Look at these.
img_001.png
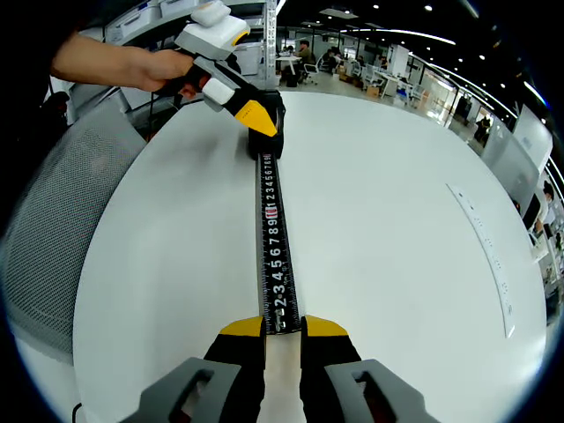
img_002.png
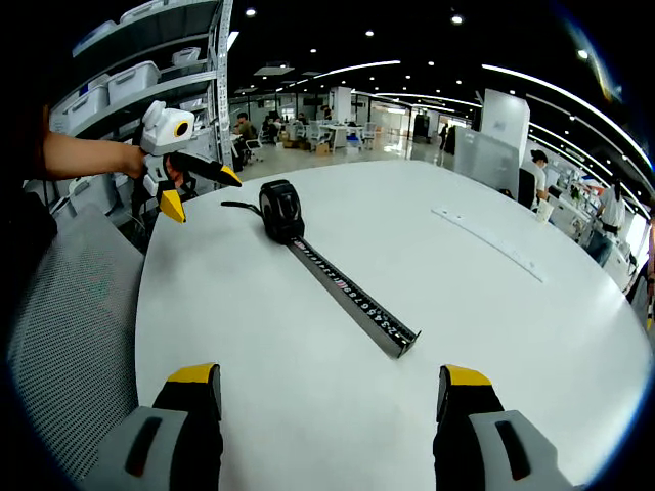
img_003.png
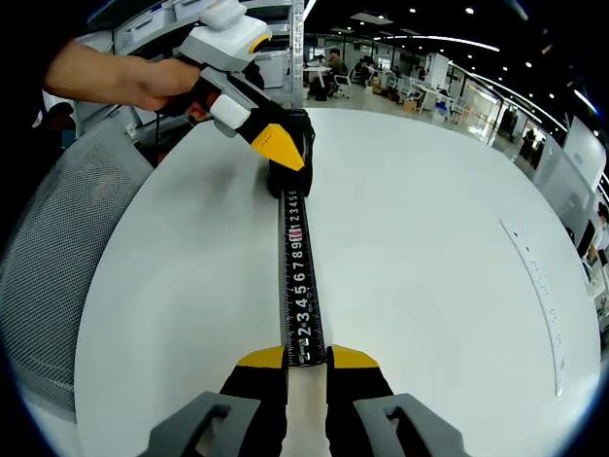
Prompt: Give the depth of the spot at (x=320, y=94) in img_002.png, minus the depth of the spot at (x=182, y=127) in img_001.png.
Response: 4.645 m.

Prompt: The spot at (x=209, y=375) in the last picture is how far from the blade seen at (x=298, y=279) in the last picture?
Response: About 0.097 m.

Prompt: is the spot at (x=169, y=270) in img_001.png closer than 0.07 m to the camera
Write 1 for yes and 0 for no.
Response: 0

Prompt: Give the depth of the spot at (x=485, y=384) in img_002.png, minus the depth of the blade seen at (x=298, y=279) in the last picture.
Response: -0.071 m.

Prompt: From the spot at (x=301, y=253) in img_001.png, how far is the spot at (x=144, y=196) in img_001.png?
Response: About 0.216 m.

